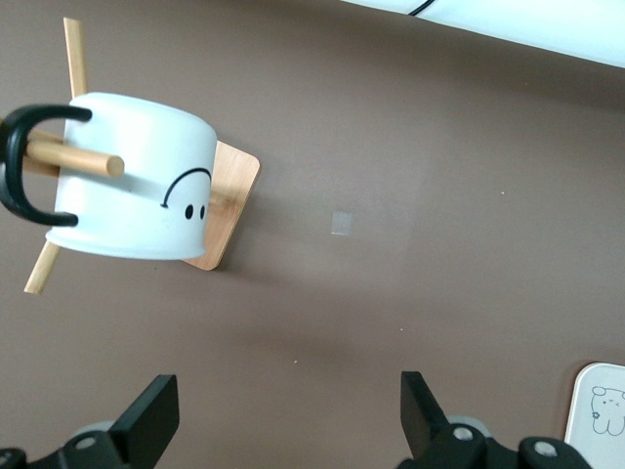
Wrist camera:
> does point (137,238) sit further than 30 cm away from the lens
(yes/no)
No.
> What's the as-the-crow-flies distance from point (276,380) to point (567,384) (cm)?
Approximately 38.9 cm.
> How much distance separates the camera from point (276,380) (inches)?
Maybe 19.7 in.
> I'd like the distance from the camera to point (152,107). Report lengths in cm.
Roughly 21.3 cm from the viewpoint.
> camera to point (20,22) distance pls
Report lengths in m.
Looks like 0.488 m.
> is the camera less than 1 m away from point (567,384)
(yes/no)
Yes.
